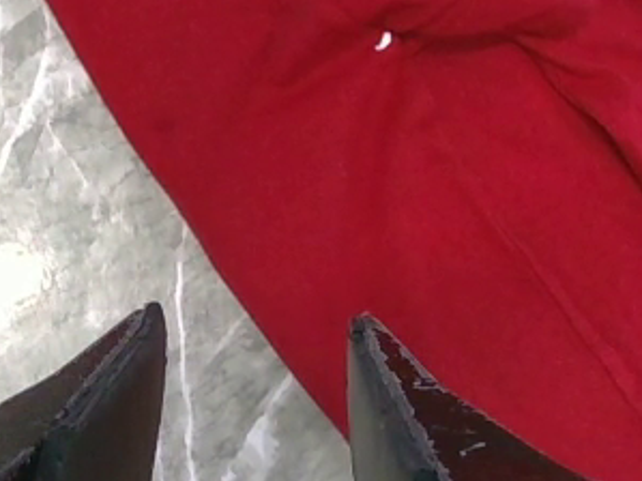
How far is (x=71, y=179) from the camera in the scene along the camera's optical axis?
0.312 meters

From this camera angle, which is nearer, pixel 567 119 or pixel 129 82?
pixel 129 82

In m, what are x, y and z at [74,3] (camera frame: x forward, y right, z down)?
(0.309, -0.092, -0.089)

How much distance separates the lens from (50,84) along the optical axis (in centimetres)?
31.3

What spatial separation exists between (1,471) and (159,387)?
7.3 centimetres

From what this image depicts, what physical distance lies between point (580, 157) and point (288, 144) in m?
0.131

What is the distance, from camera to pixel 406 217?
33.7 cm

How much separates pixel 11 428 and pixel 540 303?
0.290 meters

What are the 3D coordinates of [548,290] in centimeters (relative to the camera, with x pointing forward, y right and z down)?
(35.4, 9.4, 2.1)

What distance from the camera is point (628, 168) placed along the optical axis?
0.371 meters

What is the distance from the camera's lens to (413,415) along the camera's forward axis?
0.097 m

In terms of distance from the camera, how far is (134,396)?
4.75 inches

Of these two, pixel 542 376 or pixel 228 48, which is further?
pixel 542 376

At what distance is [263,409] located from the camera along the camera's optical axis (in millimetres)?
323

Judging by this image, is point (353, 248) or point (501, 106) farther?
point (501, 106)

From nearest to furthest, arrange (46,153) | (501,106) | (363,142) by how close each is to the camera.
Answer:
(46,153) < (363,142) < (501,106)

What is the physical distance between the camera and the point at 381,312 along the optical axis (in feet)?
1.083

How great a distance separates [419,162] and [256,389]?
0.111m

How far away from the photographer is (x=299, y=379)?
32.2cm

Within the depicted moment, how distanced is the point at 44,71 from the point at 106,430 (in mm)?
240

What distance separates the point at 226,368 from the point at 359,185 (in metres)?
0.087

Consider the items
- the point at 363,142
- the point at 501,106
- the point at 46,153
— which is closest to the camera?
the point at 46,153

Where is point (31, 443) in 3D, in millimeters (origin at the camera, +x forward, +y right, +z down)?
(86, -30, 21)
